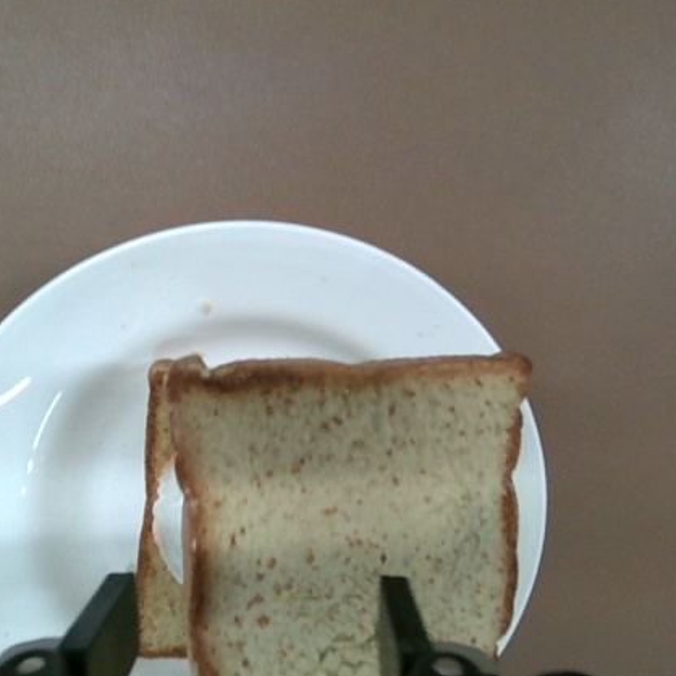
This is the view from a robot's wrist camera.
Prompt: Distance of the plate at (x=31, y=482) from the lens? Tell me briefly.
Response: 22.8 centimetres or so.

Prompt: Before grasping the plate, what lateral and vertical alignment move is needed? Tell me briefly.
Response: That's 8.8 centimetres left and 1.4 centimetres up.

